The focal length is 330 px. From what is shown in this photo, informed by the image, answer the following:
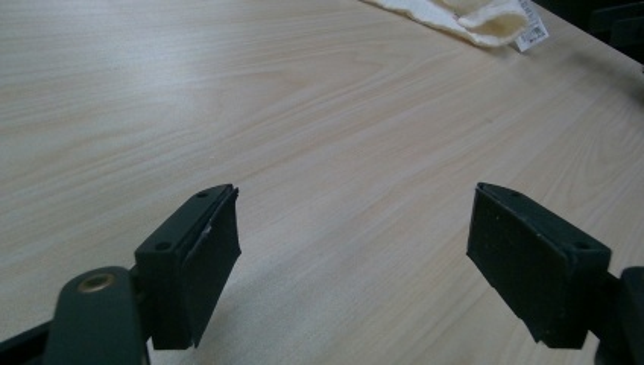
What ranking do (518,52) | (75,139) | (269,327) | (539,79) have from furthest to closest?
(518,52)
(539,79)
(75,139)
(269,327)

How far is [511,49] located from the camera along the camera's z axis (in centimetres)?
36.5

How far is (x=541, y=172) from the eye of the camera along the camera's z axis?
231 mm

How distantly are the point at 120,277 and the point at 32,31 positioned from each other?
20.5 centimetres

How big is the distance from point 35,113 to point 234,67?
10.8 cm

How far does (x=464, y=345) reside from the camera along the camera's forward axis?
13.9 centimetres

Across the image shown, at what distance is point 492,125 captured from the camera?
0.25 m

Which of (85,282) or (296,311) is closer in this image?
(85,282)

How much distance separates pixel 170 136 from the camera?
16.8 cm

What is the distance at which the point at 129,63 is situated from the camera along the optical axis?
0.632 feet

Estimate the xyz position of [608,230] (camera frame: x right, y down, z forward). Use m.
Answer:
(0.184, 0.031, 0.210)

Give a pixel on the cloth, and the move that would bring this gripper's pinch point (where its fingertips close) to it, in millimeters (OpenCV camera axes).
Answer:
(473,17), offset (156, -189, 246)

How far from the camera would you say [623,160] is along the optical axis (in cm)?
27.3

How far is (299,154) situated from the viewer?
0.602 ft

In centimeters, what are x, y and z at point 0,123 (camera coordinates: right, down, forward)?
(-14.5, -2.6, 14.7)

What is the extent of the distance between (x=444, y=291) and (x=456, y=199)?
0.199 ft

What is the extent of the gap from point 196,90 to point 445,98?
18.5 centimetres

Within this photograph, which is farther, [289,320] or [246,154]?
[246,154]
